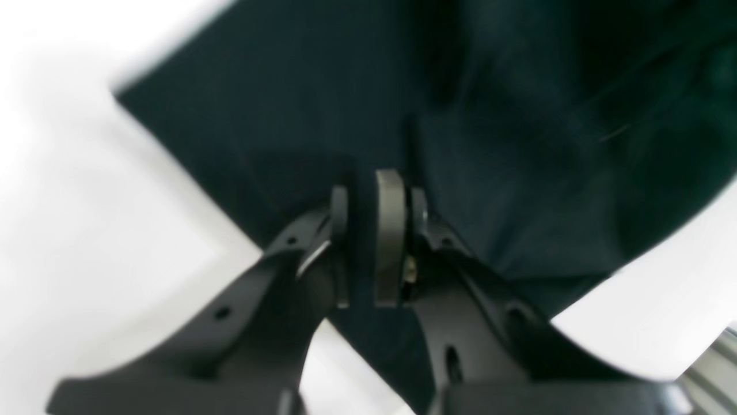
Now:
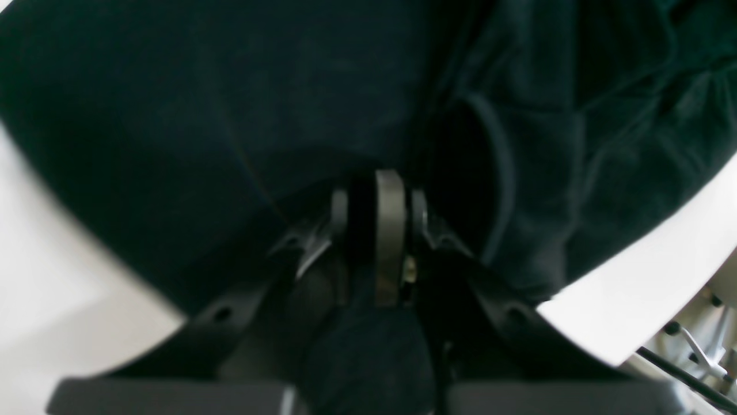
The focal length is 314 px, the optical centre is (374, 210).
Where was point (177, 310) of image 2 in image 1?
hidden
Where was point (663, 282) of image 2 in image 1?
out of view
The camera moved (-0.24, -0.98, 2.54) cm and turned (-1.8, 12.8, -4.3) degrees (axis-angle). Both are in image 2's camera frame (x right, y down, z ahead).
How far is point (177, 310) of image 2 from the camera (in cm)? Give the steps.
Match in image 1: hidden, so can't triangulate
Depth ≈ 11.9 cm
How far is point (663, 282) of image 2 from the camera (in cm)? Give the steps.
Match in image 1: out of view, so can't triangulate
Depth ≈ 20.1 cm
